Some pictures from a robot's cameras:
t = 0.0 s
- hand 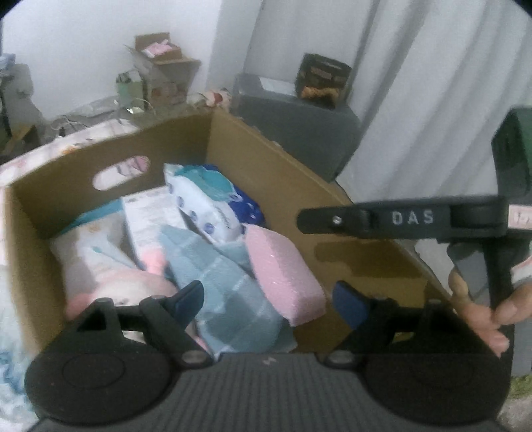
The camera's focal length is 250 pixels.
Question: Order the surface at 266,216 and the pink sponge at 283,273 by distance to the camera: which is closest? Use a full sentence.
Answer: When the surface at 266,216 and the pink sponge at 283,273 are compared by distance to the camera, the closer is the pink sponge at 283,273.

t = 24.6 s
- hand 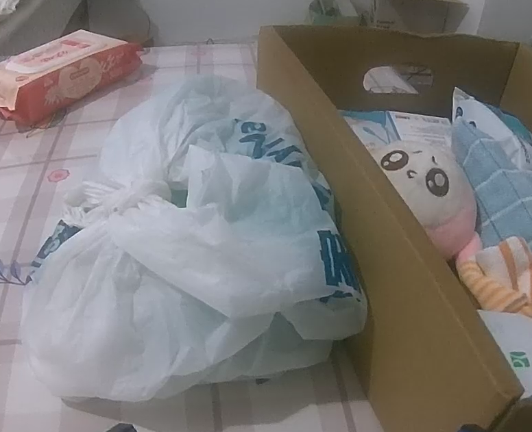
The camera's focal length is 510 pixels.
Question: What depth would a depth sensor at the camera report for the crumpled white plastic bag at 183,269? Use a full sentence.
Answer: The z-distance from the camera to the crumpled white plastic bag at 183,269 is 234 millimetres.

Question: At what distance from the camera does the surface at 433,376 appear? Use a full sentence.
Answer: The surface at 433,376 sits 199 millimetres from the camera.

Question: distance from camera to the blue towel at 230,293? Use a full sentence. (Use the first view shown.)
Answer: Seen from the camera, the blue towel at 230,293 lies at a depth of 196 millimetres.

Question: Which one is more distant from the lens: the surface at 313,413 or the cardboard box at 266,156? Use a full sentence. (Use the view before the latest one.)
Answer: Between the surface at 313,413 and the cardboard box at 266,156, the more distant from the lens is the cardboard box at 266,156.

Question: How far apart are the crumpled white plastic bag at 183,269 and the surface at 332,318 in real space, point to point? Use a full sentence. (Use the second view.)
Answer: The real-world distance between the crumpled white plastic bag at 183,269 and the surface at 332,318 is approximately 79 millimetres.

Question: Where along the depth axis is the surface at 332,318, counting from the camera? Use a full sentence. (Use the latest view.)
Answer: The surface at 332,318 sits 254 millimetres from the camera.

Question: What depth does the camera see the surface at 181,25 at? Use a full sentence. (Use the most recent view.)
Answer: The surface at 181,25 is at a depth of 2021 millimetres.

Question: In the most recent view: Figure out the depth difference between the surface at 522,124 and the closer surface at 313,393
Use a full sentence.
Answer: Along the optical axis, the surface at 522,124 lies beyond the surface at 313,393 by 176 millimetres.

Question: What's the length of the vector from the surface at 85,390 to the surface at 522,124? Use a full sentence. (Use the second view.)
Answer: Between the surface at 85,390 and the surface at 522,124, the distance is 445 millimetres.

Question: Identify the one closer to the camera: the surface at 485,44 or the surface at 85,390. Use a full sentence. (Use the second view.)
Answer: Between the surface at 485,44 and the surface at 85,390, the one more in the foreground is the surface at 85,390.

